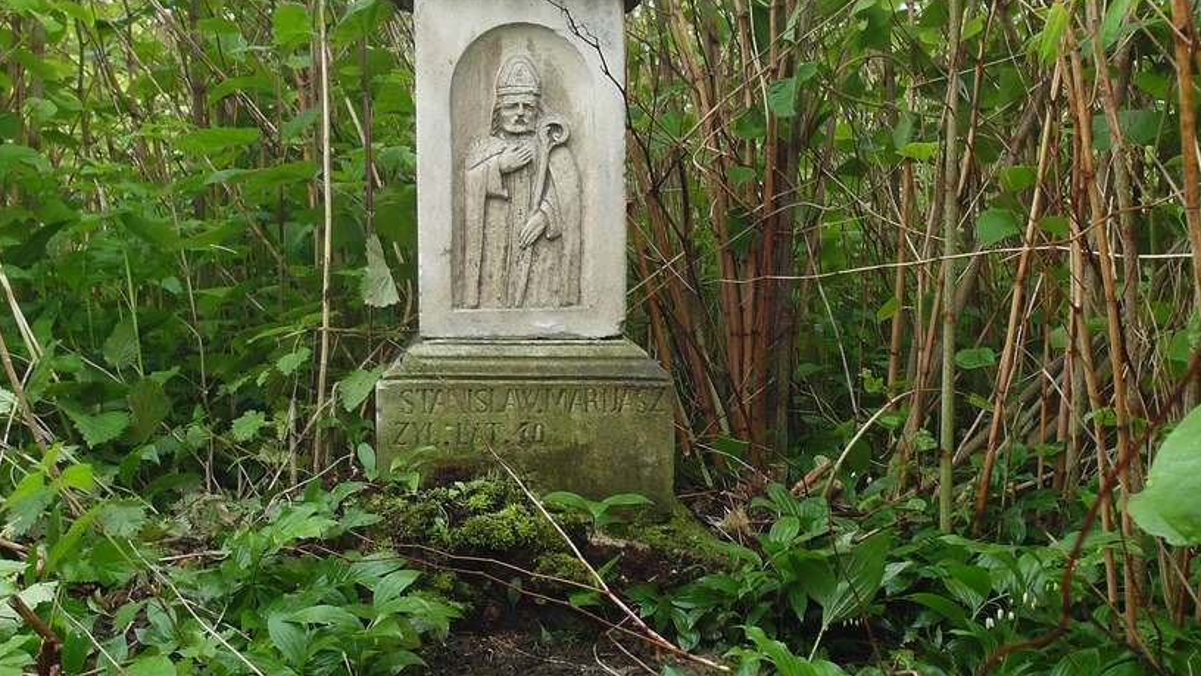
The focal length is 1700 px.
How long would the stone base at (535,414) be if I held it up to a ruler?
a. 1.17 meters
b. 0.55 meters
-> b
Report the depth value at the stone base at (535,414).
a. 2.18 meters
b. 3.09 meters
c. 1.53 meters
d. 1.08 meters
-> b
